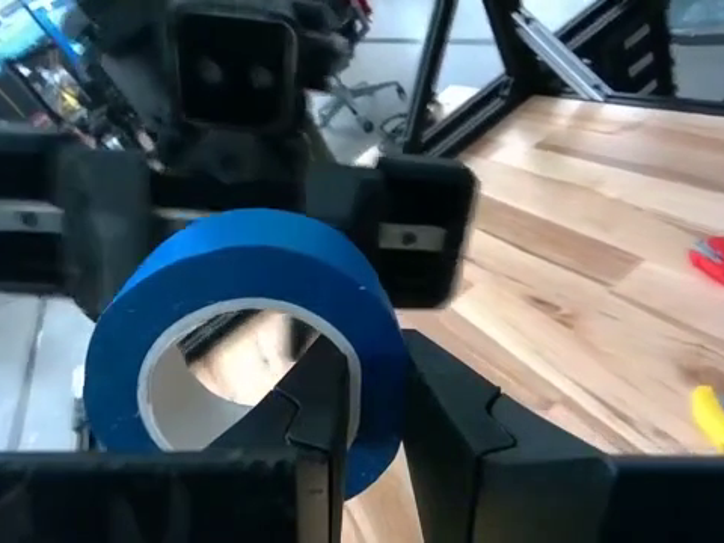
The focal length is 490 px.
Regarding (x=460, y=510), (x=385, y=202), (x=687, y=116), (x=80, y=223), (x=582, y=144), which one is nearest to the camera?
(x=460, y=510)

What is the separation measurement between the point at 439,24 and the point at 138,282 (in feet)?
2.068

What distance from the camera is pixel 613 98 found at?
62.2 cm

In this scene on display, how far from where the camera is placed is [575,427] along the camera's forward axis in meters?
0.347

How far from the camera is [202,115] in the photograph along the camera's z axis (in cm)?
18.2

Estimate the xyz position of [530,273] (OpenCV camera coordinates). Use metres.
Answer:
(0.159, 0.002, 0.473)

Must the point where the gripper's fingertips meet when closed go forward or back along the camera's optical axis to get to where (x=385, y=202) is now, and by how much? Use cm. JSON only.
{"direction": "forward", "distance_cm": 7.9}

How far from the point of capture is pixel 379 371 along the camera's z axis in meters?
0.097

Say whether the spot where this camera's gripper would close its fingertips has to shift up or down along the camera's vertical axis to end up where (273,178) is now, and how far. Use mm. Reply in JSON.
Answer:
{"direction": "up", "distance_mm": 58}

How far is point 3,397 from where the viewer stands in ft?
9.296

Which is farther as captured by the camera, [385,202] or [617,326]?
[617,326]

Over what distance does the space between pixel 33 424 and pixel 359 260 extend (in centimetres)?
298.4

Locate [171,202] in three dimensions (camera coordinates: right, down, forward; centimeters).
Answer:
(-7.5, -2.7, 18.7)

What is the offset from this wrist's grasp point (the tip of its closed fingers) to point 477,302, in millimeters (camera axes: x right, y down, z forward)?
(107, 10, 368)

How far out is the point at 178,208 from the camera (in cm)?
18.9

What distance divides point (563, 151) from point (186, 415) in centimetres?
58.2

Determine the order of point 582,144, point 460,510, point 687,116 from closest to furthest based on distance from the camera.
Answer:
point 460,510 → point 687,116 → point 582,144

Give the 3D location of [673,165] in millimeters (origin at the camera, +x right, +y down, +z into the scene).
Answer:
(304, -104, 493)

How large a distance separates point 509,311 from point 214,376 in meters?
0.351

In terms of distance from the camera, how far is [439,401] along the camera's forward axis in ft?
0.246

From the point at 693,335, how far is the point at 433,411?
0.359 m

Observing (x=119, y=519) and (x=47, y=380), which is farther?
(x=47, y=380)

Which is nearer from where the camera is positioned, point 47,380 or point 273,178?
point 273,178

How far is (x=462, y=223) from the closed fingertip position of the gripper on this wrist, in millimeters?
100

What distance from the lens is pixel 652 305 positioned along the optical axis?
0.390 meters

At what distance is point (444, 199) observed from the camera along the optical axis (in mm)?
190

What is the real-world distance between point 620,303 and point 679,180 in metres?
0.159
